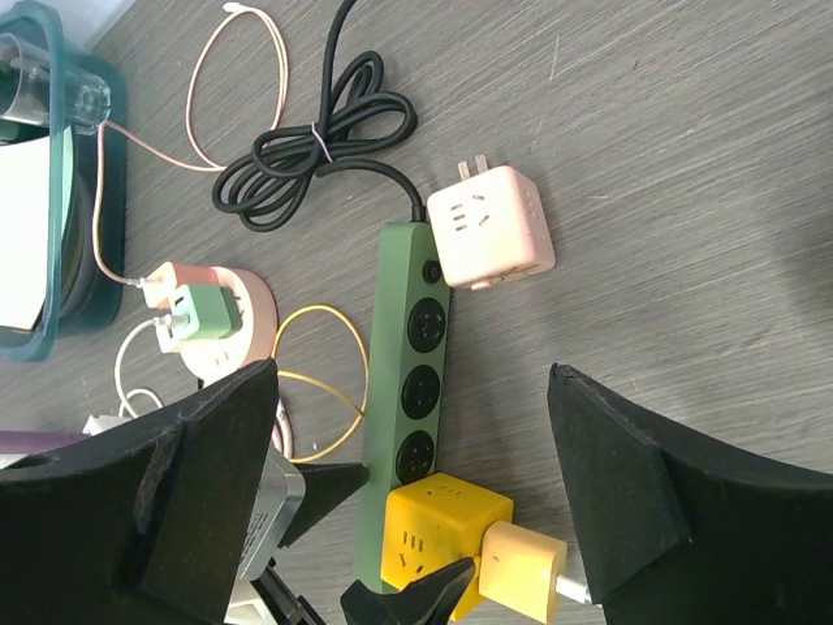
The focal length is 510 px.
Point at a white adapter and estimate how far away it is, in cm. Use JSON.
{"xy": [490, 228], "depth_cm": 28.5}
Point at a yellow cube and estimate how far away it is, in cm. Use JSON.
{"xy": [440, 514], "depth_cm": 30.1}
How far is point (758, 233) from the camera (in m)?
0.269
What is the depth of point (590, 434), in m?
0.111
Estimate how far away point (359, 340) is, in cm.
39.9
